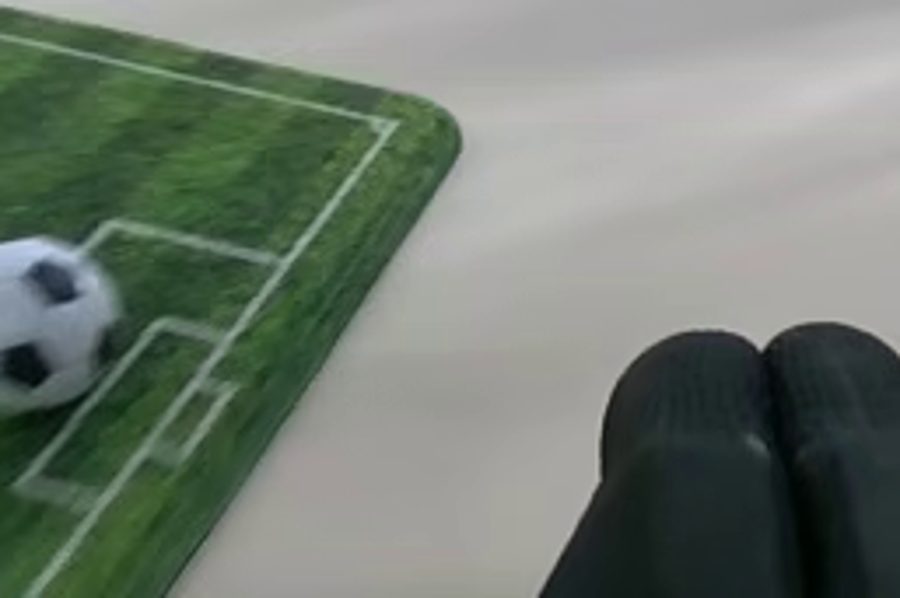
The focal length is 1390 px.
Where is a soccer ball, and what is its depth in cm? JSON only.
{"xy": [22, 316], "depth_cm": 17.1}
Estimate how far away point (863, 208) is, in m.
0.25
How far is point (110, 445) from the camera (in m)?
0.17
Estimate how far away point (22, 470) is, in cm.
16.4
